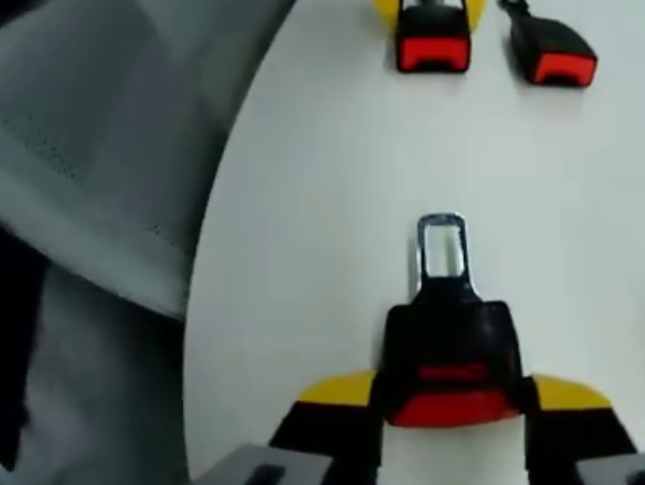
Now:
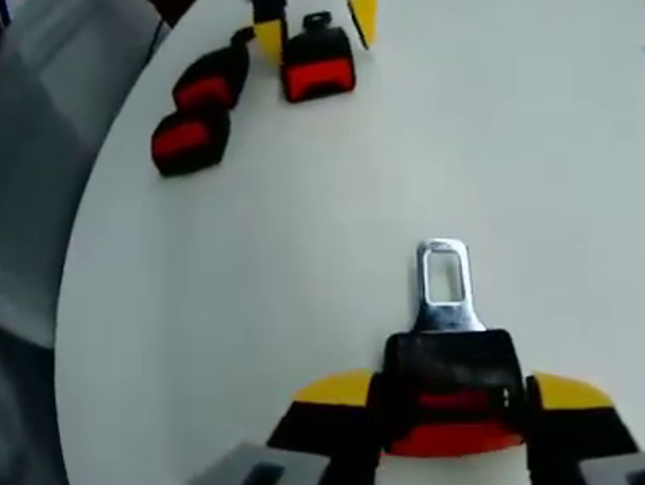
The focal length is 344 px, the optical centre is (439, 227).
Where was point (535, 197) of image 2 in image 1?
out of view
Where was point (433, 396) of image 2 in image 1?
moved
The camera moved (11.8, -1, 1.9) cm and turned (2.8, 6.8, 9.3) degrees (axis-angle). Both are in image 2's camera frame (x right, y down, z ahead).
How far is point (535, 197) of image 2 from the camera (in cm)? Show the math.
Same point in image 1: out of view, so can't triangulate
Estimated depth ≈ 18.2 cm
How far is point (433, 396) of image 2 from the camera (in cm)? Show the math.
Same point in image 1: it moved, so can't triangulate
Estimated depth ≈ 10.1 cm
